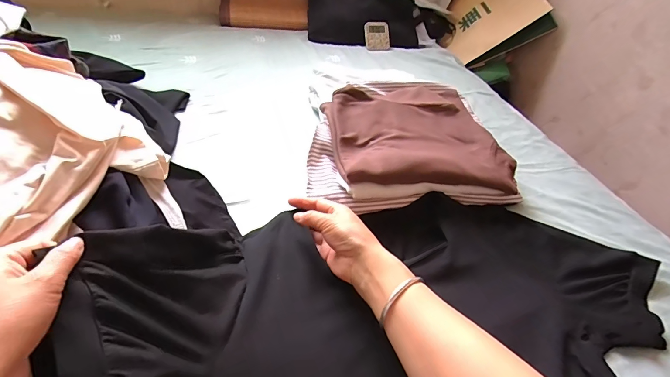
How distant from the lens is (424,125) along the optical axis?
23.26 inches

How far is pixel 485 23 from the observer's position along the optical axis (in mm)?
1092

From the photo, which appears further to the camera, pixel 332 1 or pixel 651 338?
pixel 332 1

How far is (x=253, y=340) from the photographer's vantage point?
31.7 centimetres

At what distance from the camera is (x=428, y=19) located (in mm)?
1102

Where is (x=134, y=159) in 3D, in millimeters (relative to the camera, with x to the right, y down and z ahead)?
(-228, -32, 387)

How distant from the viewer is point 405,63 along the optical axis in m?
0.95

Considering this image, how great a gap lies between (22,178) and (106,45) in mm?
711

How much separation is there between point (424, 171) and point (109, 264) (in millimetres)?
399

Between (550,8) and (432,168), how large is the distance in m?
0.79

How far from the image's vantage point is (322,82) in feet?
2.36

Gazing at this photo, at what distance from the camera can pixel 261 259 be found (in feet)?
1.29

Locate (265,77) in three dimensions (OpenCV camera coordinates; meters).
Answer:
(-0.170, -0.273, 0.839)

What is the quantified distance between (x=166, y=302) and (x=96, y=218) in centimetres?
11.6

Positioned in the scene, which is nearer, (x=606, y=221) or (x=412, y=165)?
(x=412, y=165)

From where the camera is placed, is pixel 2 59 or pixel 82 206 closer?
pixel 82 206

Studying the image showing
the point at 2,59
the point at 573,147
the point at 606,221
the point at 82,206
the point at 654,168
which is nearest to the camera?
the point at 82,206

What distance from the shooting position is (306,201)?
45.8 centimetres

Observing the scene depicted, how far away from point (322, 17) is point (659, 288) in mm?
1056

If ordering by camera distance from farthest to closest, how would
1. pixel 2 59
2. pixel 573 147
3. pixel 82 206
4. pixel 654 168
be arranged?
1. pixel 573 147
2. pixel 654 168
3. pixel 2 59
4. pixel 82 206

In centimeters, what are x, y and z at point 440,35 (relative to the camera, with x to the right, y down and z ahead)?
(36.5, -52.7, 118.0)

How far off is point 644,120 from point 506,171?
577 millimetres

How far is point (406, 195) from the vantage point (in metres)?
0.50
